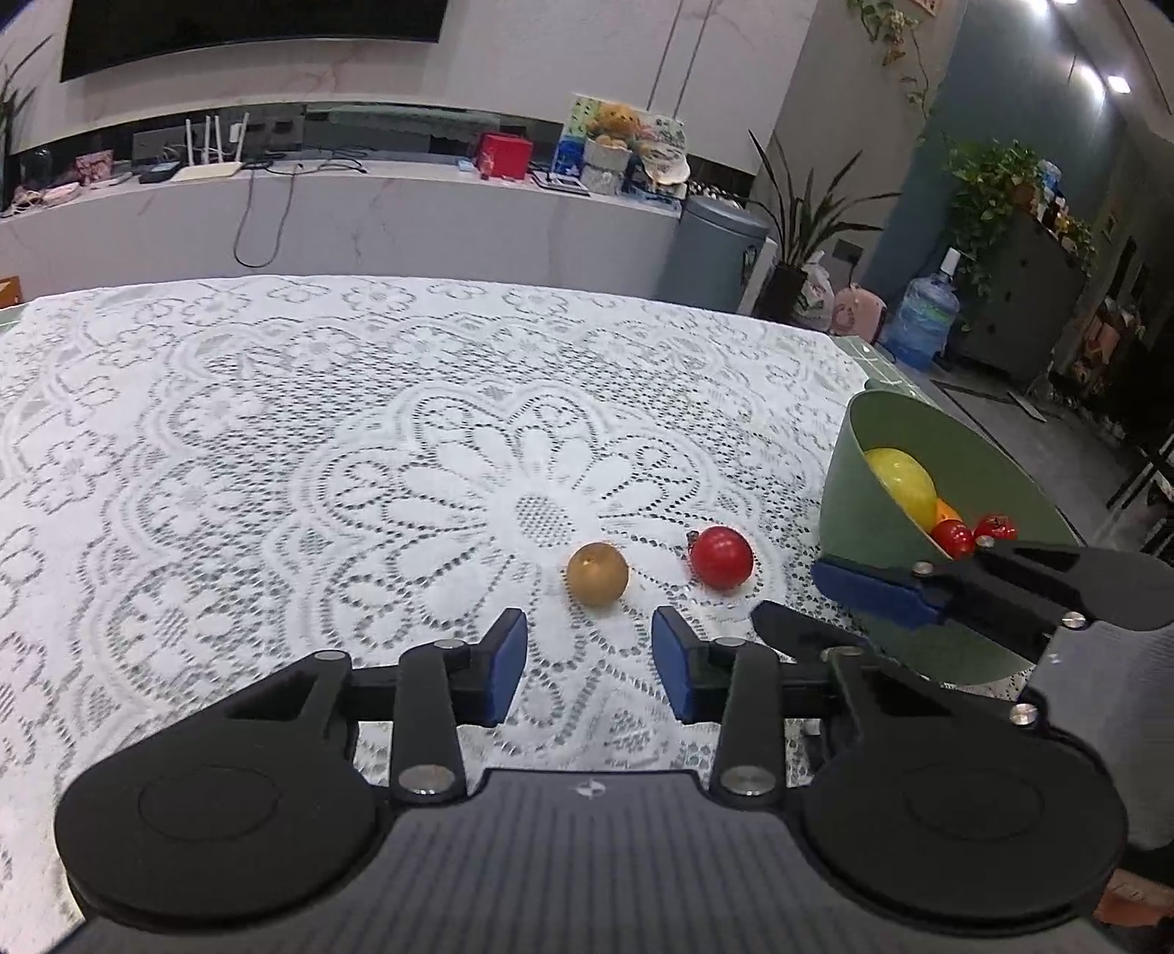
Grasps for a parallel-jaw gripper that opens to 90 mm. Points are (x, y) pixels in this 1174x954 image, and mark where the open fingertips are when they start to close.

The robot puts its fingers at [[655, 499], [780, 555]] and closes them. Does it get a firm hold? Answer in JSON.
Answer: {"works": false, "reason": "misses"}

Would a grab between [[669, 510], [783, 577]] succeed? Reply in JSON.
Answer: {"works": false, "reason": "slips"}

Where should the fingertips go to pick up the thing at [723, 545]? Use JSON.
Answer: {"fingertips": [[656, 532], [778, 596]]}

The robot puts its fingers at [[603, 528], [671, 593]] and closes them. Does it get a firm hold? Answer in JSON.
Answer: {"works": false, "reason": "misses"}

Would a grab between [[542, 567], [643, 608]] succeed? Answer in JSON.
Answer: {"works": true}

